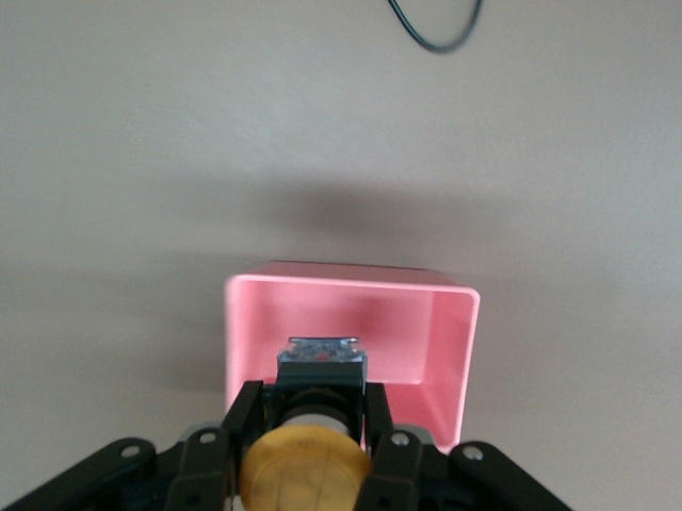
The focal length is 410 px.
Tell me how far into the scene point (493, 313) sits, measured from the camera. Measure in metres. 0.320 m
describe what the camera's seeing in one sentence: A black gripper with a round yellowish part at its center is over an open pink bin on a plain light grey surface, with a dark cable at the top edge.
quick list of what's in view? A pink bin, a dark cable, and a black gripper with a yellowish round part and a clear-topped dark piece.
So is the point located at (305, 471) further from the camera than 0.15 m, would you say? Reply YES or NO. NO
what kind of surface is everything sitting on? Plain light grey surface
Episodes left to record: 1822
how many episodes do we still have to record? There are 1822 episodes left to record.
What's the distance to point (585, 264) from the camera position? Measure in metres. 0.316 m
